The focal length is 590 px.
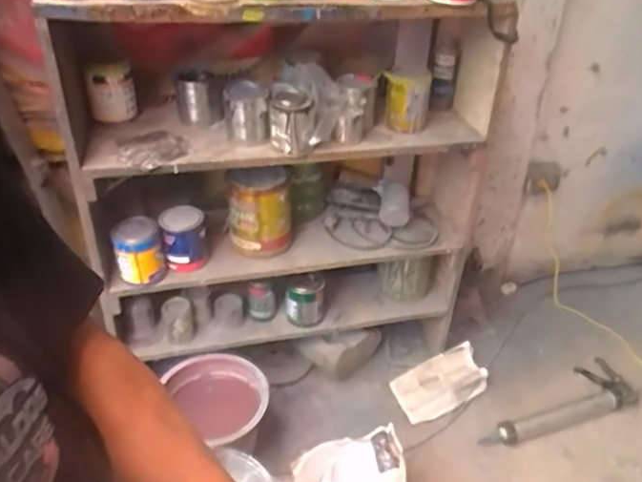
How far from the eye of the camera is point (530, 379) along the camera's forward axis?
168.7 cm

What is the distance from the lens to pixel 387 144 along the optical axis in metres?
1.320

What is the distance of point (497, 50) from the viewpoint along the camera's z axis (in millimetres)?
1237

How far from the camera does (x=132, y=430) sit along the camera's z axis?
0.390 meters

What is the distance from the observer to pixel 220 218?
150.5 cm

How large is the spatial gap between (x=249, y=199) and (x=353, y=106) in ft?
1.049

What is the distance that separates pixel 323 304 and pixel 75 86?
30.88 inches

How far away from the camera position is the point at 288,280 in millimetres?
1537

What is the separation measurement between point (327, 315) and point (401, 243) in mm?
280

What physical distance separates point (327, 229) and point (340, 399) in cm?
46.8

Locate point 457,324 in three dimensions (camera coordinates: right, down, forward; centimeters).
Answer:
(43.4, 26.4, 184.1)

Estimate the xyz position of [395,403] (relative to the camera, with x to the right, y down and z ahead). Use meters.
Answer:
(0.208, 0.453, 1.631)

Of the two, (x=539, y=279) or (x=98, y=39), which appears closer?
(x=98, y=39)

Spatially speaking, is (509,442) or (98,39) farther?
(509,442)

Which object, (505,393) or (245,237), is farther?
(505,393)

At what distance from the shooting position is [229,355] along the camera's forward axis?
4.993ft

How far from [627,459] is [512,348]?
17.49 inches

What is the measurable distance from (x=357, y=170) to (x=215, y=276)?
52.6 centimetres

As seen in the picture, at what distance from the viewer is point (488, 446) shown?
153.6 centimetres

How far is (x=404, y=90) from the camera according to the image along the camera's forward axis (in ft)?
4.272

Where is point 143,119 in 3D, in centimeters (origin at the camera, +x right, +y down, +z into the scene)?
(-39.3, -27.0, 135.4)

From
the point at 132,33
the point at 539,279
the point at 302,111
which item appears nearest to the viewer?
the point at 302,111

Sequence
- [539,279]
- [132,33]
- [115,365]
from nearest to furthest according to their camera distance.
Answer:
1. [115,365]
2. [132,33]
3. [539,279]
